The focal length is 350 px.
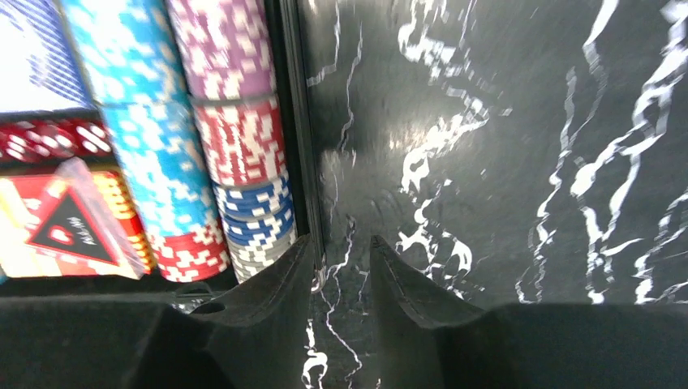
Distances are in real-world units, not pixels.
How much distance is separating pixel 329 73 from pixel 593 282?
23.8cm

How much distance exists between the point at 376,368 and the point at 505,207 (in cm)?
17.4

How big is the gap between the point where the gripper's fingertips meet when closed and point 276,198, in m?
0.04

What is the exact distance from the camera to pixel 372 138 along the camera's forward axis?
0.681ft

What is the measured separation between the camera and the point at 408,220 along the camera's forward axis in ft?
0.76

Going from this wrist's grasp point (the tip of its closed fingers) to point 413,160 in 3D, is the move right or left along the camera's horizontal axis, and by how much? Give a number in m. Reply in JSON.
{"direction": "right", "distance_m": 0.049}

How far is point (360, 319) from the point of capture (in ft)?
0.89

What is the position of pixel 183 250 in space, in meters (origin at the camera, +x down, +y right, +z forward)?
(0.028, -0.086, 0.187)

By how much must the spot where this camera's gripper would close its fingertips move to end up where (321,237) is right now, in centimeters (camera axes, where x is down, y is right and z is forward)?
(0.8, -0.7, 7.9)

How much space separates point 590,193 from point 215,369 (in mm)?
248

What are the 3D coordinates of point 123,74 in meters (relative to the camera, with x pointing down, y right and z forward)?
(-0.053, -0.094, 0.148)

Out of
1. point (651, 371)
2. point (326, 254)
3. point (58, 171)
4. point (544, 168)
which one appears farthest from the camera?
point (326, 254)

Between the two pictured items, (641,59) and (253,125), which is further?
(641,59)

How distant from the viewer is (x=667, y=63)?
7.35 inches

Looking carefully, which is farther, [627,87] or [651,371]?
[627,87]

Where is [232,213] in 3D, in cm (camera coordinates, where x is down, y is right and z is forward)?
(0.8, -5.7, 17.8)

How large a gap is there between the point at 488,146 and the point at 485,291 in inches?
4.44

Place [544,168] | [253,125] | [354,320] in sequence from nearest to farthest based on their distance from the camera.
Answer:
[253,125], [544,168], [354,320]

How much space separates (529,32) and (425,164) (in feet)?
0.29

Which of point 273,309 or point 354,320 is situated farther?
point 354,320

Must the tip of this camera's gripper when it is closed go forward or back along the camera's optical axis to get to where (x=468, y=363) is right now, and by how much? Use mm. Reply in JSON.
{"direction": "back", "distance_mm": 110}

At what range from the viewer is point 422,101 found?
7.78 inches

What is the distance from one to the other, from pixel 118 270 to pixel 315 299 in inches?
5.12

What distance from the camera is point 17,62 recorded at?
15.6cm

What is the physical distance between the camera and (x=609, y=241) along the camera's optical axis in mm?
237

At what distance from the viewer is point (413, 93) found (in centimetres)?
19.6

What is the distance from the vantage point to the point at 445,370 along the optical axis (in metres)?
0.05
